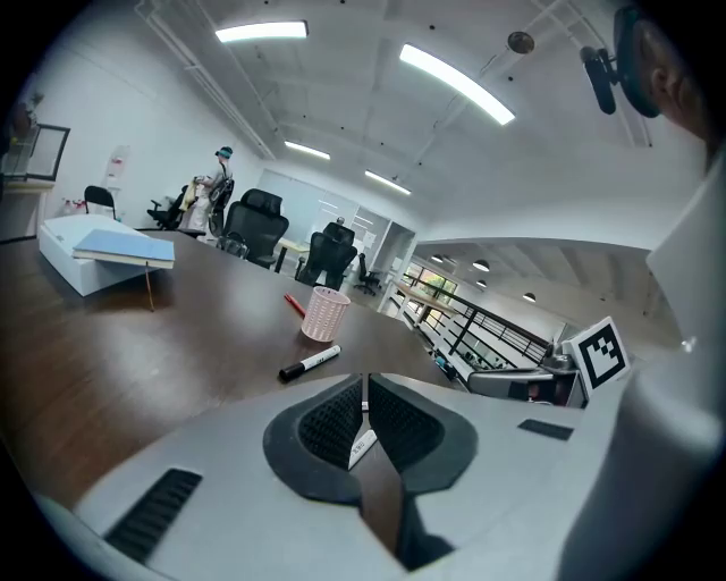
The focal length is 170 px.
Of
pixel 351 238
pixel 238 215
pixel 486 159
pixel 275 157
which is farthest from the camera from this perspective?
pixel 275 157

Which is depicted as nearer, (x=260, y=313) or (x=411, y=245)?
(x=260, y=313)

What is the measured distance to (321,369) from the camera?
0.282 meters

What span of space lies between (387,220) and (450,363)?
174.90 inches

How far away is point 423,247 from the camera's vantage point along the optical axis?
19.417ft

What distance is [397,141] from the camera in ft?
10.466

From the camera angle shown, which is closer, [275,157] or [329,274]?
[329,274]

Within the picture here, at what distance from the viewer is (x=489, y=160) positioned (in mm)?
2418

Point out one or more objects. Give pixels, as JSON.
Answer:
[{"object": "marker", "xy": [360, 451]}]

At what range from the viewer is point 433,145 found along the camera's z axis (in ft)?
9.388

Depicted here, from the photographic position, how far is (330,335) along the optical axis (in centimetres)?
37.5

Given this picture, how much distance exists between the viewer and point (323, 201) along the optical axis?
475.0cm

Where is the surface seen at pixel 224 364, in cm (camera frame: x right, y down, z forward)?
(-19.6, 10.5, 19.0)

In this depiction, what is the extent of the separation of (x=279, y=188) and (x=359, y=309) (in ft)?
18.110

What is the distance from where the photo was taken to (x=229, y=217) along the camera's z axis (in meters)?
1.102

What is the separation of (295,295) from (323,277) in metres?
1.370

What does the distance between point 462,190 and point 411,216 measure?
5.810 feet

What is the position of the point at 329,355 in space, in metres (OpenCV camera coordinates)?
(-0.066, 0.126, 0.312)
